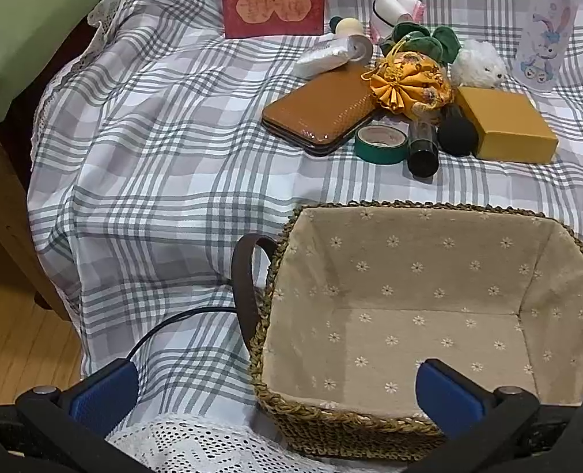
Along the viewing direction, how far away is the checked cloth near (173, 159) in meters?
0.388
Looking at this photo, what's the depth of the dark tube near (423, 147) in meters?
0.332
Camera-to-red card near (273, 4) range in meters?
0.512
